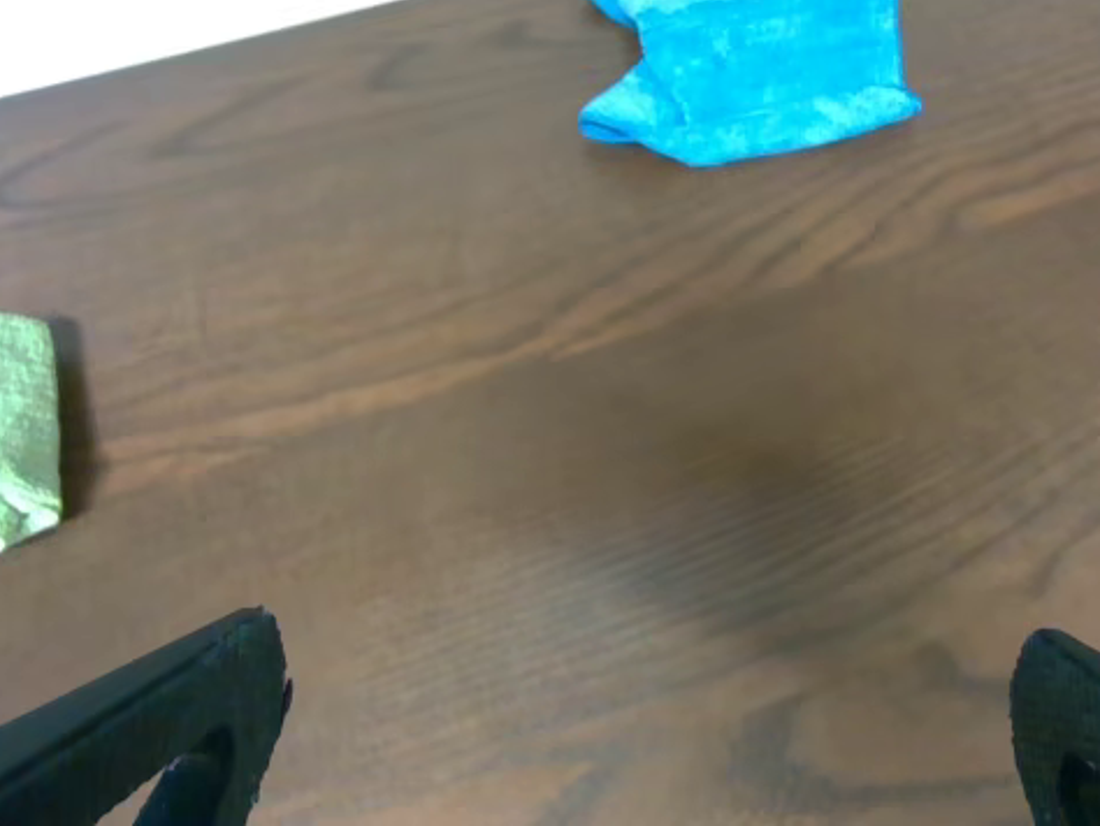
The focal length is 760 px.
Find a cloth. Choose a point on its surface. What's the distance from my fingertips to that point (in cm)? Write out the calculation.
Where the fingertips would meet: at (643, 681), depth ~ 9.5 cm
Cloth: at (769, 75), depth ~ 43.6 cm
Forward = object depth - fingertip depth = 43.6 - 9.5 = 34.1 cm
Right of the fingertips ~ 7.2 cm
Down from the fingertips ~ -22.6 cm
Total distance = sqrt(forward**2 + right**2 + down**2) = sqrt(34.1**2 + 7.2**2 + (-22.6)**2) = 41.5 cm
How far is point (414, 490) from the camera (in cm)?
33.5
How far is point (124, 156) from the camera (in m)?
0.468
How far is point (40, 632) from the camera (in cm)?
31.0
